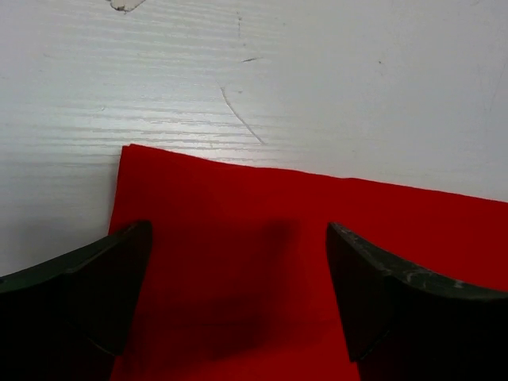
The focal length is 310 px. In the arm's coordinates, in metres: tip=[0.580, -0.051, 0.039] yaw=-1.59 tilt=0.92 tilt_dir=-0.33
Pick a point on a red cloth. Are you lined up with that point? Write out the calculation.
Red cloth: at (236, 305)
Where the gripper would land if lowered vertically: (224, 223)
Error right in the picture ≈ 0.007 m
Error up in the picture ≈ -0.045 m
Picture right, in the arm's axes = (cos(yaw), sin(yaw)) = (cos(-1.59), sin(-1.59)) = (-0.019, -1.000)
Picture up, in the arm's axes = (-sin(yaw), cos(yaw)) = (1.000, -0.019)
Move = error right × picture right + error up × picture up = 0.007 × (-0.019, -1.000) + (-0.045) × (1.000, -0.019) = (-0.045, -0.006) m
Goal = tip + move = (0.580, -0.051) + (-0.045, -0.006) = (0.535, -0.057) m
Distance to move = √((-0.045)² + (-0.006)²) = 0.045 m
Lined up (within 0.02 m)? 0.045 ≥ 0.02, so no
